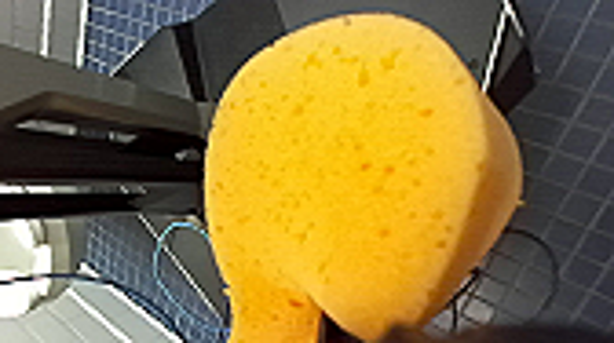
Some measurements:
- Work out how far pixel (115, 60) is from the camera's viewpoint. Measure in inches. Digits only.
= 39.2
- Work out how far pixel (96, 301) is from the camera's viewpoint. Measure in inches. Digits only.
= 43.8
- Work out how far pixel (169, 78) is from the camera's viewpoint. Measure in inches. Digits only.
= 21.2
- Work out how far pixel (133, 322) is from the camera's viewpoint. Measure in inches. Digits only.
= 42.6
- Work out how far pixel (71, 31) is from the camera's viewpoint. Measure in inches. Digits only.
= 40.3
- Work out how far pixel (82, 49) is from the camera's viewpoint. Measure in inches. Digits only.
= 41.5
